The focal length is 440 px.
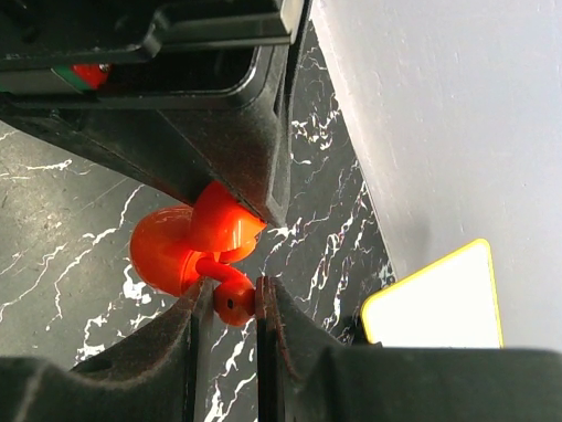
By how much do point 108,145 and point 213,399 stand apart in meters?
0.284

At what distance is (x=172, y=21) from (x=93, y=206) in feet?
0.740

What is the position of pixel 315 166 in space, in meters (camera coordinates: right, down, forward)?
(0.039, -0.051, 0.505)

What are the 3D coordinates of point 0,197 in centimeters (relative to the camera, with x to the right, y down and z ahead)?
(-14.8, -0.7, 22.1)

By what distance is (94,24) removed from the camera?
0.221ft

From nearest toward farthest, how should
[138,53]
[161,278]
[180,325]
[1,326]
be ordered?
1. [138,53]
2. [180,325]
3. [161,278]
4. [1,326]

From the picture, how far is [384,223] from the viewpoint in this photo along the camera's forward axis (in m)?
0.671

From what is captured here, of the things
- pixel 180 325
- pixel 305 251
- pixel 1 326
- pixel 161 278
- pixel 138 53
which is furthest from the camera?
pixel 305 251

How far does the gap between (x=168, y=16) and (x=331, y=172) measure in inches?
18.90

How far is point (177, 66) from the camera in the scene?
7.4cm

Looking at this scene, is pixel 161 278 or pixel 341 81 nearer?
pixel 161 278

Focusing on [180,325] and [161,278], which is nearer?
[180,325]

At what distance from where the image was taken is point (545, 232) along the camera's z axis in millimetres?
579

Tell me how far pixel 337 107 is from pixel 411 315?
11.00 inches

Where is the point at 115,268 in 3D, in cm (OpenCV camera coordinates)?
(-10.7, 3.8, 27.5)

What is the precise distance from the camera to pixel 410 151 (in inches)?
23.84

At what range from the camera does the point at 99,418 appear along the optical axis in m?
0.037

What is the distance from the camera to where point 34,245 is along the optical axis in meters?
0.233

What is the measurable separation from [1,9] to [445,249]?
2.194 feet

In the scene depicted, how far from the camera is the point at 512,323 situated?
0.675 meters

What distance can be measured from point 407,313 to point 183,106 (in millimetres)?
522

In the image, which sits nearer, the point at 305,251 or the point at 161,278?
the point at 161,278

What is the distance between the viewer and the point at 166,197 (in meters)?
0.316
